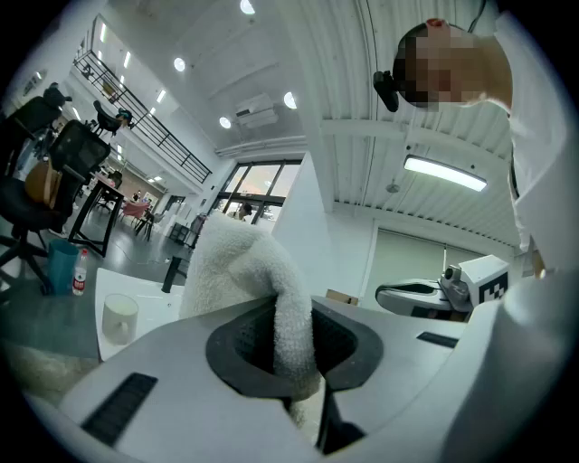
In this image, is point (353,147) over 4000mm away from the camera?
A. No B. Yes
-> A
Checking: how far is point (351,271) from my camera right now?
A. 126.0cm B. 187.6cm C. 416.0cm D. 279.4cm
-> D
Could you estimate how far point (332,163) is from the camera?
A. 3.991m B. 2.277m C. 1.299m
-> B
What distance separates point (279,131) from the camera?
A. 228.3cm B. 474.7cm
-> B
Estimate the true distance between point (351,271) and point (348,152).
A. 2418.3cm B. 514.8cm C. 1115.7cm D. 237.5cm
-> D
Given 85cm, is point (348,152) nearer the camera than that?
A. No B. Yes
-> A
